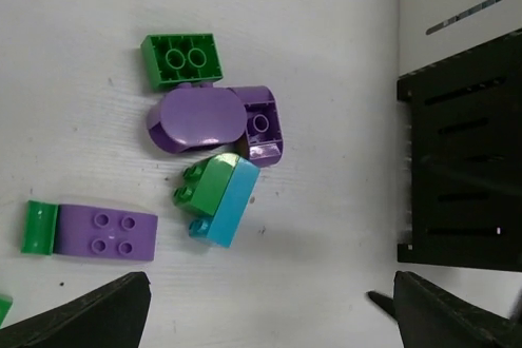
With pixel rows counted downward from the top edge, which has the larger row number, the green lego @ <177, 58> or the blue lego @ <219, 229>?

The blue lego

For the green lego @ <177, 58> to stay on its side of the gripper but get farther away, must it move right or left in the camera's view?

Left

